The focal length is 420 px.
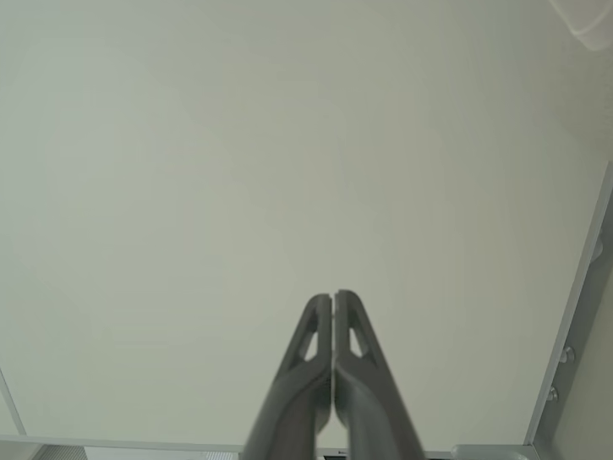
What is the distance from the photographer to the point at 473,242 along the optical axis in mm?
728

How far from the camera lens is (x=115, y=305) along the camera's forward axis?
0.822 meters

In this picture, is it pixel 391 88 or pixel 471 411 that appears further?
pixel 471 411

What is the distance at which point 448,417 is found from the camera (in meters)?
0.860

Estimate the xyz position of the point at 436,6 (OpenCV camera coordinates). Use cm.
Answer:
(19.0, -32.5, 61.9)

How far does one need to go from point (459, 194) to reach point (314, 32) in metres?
0.344

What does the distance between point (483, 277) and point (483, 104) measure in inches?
12.01

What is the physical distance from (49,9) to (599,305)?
3.527 feet

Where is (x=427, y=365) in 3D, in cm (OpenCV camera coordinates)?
(24.9, 28.0, 81.9)

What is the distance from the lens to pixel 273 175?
717 millimetres

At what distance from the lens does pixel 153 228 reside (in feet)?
2.503

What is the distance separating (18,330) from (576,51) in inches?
40.12

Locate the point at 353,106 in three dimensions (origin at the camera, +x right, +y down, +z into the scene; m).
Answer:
(0.074, -0.194, 0.672)

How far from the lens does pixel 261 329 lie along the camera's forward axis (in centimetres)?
81.6

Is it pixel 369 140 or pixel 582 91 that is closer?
pixel 582 91

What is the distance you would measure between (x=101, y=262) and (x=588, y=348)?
0.977m

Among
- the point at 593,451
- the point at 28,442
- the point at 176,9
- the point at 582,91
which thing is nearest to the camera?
the point at 582,91

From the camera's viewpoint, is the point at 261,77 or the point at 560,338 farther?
the point at 560,338

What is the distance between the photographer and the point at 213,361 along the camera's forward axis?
84.9 centimetres

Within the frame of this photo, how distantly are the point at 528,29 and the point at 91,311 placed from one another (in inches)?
35.72

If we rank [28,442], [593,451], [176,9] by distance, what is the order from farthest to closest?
[28,442] → [593,451] → [176,9]

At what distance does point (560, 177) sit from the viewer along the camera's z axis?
0.681m

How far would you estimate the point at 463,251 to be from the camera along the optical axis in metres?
0.734
